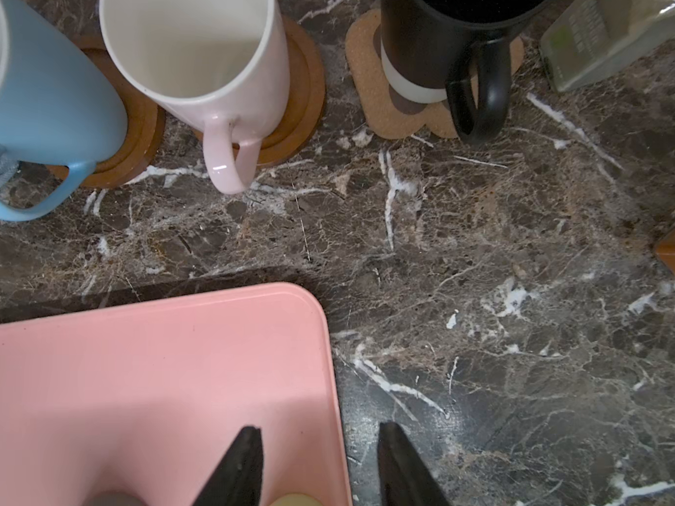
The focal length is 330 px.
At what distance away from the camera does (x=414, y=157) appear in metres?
0.25

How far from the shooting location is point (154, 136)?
247mm

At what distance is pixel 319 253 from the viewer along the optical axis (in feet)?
0.84

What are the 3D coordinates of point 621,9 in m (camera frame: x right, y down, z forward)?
(0.149, -0.120, 0.182)

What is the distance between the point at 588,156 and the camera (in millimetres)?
252

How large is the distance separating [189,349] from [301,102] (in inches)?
7.83

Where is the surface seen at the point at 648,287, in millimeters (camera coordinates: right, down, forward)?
(225, 24, 252)

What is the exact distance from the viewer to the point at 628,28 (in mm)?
184

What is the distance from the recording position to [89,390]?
0.850ft

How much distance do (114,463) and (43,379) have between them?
8.8cm

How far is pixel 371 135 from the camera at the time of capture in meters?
0.26

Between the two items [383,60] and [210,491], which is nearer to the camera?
[210,491]

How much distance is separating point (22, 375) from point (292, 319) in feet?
0.76

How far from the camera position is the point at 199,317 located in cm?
25.6

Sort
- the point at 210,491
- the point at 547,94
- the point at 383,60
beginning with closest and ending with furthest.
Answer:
the point at 210,491 < the point at 383,60 < the point at 547,94

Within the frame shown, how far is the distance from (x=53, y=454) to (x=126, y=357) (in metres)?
0.10

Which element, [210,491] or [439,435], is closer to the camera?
[210,491]

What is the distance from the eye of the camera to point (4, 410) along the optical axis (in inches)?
10.27

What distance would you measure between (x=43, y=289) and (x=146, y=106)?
0.542 feet

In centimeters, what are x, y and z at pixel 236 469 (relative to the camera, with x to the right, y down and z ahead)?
(-2.3, 4.5, 7.3)

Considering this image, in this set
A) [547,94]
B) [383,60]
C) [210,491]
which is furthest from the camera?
[547,94]

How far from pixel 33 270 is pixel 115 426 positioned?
13.9 centimetres

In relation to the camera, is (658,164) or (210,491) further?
(658,164)
